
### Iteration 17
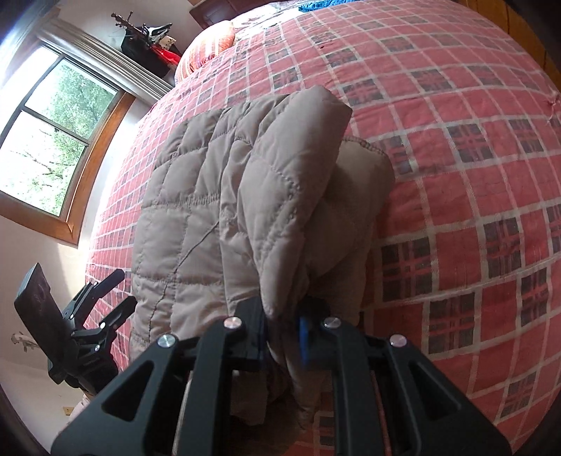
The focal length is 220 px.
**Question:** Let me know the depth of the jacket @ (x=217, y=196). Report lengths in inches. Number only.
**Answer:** 4.9

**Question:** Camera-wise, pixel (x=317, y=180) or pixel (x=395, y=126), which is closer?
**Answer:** pixel (x=317, y=180)


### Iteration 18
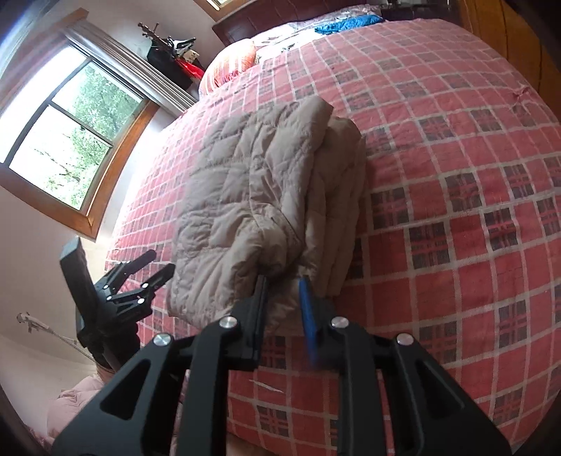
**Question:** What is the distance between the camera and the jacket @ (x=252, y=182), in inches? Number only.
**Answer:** 7.6

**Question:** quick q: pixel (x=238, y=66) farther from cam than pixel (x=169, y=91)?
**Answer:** no

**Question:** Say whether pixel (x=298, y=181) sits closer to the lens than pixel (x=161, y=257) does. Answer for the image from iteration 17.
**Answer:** yes

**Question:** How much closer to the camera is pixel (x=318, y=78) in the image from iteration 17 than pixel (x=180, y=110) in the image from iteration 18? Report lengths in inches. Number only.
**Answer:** 59.9

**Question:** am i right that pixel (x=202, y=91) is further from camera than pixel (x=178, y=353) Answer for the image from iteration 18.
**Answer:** yes

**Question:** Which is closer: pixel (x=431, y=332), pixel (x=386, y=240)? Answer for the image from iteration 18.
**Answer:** pixel (x=431, y=332)

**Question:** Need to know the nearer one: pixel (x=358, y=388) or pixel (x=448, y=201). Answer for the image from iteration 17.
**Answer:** pixel (x=358, y=388)

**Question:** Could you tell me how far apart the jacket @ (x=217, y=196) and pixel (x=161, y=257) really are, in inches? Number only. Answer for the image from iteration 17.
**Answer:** 2.4

